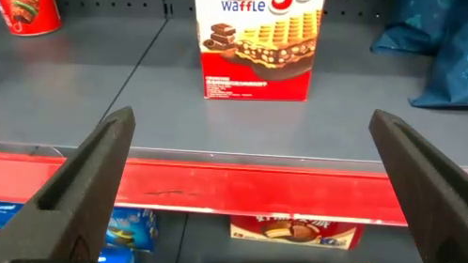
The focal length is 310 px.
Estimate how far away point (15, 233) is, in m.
0.067
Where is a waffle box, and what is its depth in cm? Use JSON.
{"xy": [260, 23], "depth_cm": 26.6}
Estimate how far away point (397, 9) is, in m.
0.395
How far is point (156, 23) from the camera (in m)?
0.464
